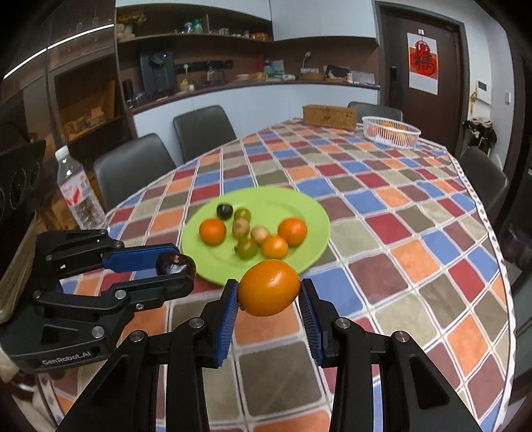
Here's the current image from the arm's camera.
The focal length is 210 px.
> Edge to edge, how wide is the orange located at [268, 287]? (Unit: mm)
Around 36 millimetres across.
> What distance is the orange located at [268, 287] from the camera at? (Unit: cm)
10.7 centimetres, roughly.
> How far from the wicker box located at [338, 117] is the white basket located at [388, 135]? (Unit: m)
That's roughly 0.255 metres.
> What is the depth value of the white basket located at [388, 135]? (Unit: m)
Maybe 0.637 metres.
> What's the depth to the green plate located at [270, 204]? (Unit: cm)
About 35.6 centimetres from the camera.
